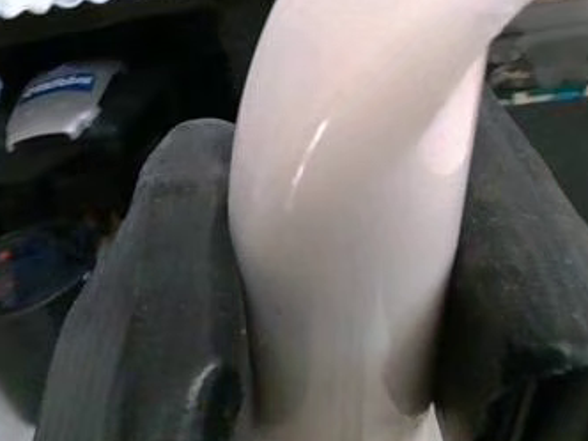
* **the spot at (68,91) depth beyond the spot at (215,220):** 1.07 m
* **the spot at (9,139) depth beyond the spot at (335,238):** 1.04 m
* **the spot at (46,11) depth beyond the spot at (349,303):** 1.02 m
